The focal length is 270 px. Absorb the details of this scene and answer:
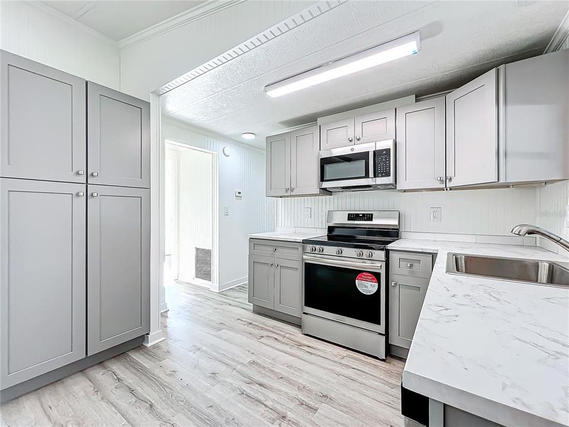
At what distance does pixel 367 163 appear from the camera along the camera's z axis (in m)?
2.60

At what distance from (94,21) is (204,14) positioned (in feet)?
3.47

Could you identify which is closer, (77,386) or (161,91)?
(77,386)

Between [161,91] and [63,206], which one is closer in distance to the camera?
[63,206]

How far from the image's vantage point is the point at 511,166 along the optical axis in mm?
1789

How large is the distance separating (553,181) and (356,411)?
1969 mm

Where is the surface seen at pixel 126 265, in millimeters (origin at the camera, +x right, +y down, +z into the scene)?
(-1325, 435, 2242)

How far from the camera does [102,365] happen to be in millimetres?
2102

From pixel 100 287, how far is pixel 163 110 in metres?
1.99

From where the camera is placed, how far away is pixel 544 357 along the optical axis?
1.83 feet

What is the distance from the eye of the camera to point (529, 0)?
1408 millimetres

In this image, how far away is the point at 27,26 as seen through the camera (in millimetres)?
2012

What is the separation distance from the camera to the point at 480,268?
1.80 meters

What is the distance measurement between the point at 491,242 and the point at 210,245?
3.45m

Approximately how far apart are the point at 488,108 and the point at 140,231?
9.44 ft

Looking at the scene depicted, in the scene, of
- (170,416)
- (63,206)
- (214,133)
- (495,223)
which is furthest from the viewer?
(214,133)

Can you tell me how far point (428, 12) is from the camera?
1.54 meters

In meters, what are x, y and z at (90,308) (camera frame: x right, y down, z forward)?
(-1.46, 0.72, 2.02)

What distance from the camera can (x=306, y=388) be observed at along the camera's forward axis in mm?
1854

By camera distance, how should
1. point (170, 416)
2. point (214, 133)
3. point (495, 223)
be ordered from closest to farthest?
point (170, 416)
point (495, 223)
point (214, 133)

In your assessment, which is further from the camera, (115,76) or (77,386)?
(115,76)

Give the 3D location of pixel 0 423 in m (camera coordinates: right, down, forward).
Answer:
(-1.61, 1.18, 1.51)

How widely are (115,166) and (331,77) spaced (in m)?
1.86
